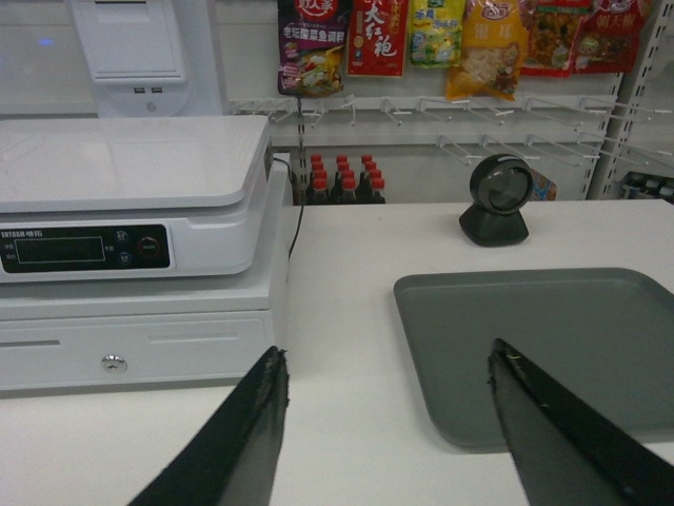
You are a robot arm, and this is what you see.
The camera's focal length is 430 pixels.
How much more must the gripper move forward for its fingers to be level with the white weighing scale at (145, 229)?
8.9 in
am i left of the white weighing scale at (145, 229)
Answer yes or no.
no
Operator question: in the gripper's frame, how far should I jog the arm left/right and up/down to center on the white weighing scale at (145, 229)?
left by 6.5 in / down by 3.1 in
